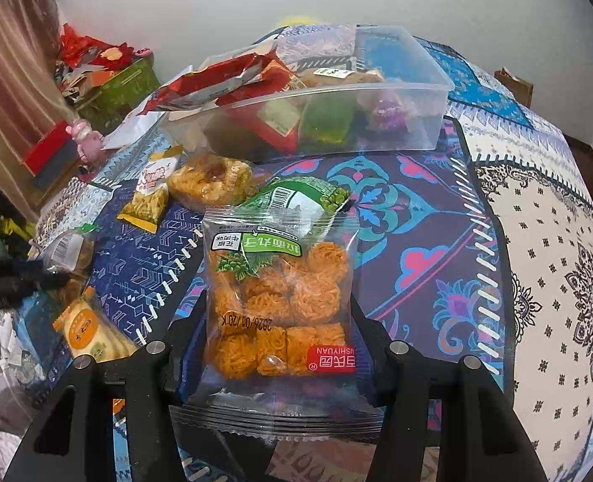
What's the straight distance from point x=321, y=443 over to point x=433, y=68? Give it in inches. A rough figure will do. Best guess: 10 inches.
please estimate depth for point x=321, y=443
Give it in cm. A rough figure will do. Point x=321, y=443 sits about 9 centimeters away.
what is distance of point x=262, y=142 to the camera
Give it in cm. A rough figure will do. 22 centimeters.
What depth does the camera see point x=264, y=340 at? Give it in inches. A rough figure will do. Somewhere near 4 inches.
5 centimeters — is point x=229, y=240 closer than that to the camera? Nope.
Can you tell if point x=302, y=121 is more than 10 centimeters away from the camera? Yep.
